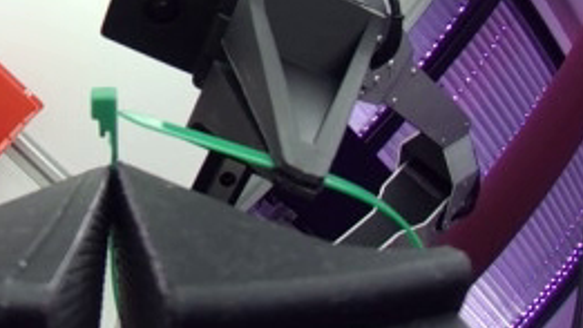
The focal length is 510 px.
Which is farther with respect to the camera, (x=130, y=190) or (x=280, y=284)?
(x=130, y=190)

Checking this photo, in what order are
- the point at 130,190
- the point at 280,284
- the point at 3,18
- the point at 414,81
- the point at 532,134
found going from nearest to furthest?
the point at 280,284 < the point at 130,190 < the point at 414,81 < the point at 3,18 < the point at 532,134

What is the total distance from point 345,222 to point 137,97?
1504mm

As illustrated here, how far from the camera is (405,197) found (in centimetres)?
50.5

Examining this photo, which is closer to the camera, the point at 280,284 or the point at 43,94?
the point at 280,284

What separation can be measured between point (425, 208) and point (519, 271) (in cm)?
318.0

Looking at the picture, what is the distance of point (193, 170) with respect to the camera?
2.700 feet

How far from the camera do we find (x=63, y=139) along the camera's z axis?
0.760 metres

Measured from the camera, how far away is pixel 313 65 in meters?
0.167

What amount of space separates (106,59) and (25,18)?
0.486 feet

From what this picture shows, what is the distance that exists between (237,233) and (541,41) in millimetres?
3146

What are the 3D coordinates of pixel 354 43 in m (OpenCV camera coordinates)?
(0.022, -0.039, 0.167)

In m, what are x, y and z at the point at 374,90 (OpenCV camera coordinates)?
(0.053, -0.043, 0.317)

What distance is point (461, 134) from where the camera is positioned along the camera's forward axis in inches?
18.95

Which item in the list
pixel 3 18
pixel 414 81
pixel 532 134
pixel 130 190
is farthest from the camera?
pixel 532 134

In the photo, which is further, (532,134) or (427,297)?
(532,134)

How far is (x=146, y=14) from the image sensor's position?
191 mm

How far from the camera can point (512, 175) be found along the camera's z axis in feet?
8.400

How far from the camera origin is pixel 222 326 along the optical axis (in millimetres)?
41

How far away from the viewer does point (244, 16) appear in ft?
0.500

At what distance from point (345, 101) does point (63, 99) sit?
0.717 meters

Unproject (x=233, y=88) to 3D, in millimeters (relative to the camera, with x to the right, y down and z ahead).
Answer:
(-18, -24, 158)
